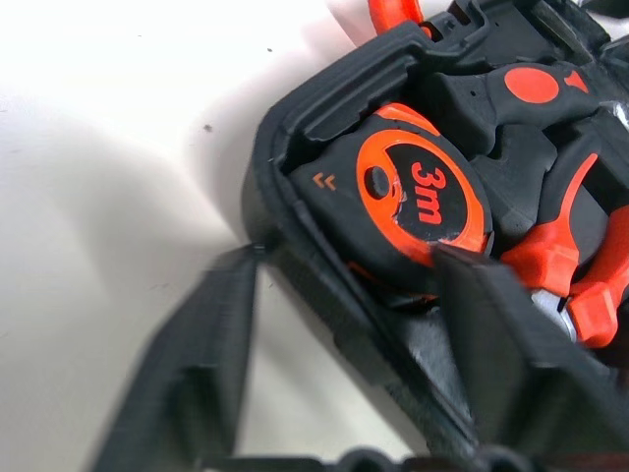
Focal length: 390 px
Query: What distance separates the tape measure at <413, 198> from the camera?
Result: 109 mm.
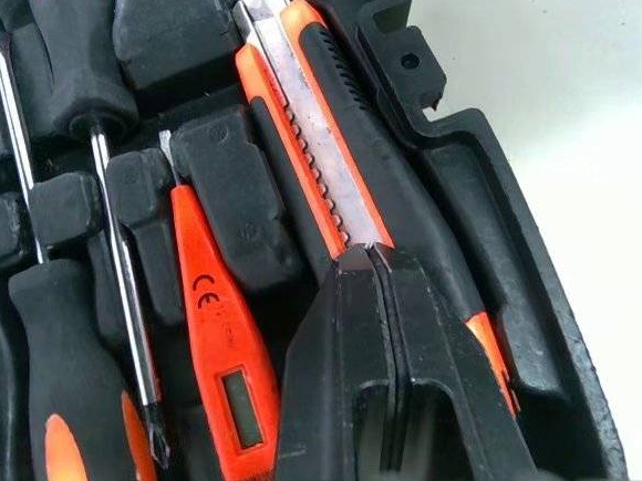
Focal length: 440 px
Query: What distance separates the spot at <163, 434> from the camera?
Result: 106 mm.
